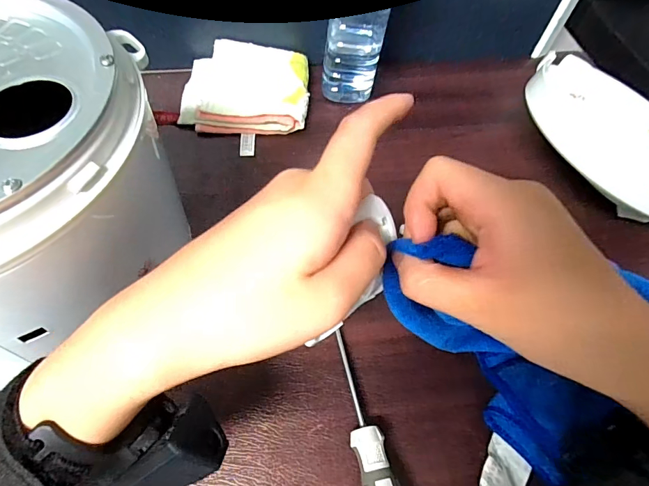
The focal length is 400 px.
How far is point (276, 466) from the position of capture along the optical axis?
0.910 feet

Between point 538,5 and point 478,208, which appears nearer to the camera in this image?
point 478,208

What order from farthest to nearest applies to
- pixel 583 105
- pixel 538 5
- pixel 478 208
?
1. pixel 538 5
2. pixel 583 105
3. pixel 478 208

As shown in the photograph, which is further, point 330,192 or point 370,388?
point 370,388

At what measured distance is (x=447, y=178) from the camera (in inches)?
7.10

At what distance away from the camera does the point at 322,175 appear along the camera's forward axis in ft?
0.519

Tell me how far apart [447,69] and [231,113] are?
29.4cm

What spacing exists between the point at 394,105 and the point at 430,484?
9.96 inches

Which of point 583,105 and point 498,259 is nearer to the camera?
point 498,259

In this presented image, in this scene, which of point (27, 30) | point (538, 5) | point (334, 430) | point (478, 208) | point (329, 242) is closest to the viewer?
point (329, 242)

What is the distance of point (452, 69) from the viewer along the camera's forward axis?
542mm

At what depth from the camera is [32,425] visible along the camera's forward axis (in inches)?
5.49

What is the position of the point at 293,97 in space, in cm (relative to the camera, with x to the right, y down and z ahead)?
(-3.7, -16.7, 45.3)

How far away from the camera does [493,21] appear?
0.578 meters

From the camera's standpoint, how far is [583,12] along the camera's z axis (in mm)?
1486

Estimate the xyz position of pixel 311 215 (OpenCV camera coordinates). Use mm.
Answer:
(-5, -11, 153)

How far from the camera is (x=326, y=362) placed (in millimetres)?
318

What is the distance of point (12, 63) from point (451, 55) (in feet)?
1.950

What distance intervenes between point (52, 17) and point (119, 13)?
10.49 inches

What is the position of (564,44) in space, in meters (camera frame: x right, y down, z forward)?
(0.341, -0.284, 0.601)

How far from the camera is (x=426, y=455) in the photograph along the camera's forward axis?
0.290 metres

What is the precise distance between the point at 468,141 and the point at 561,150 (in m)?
0.114
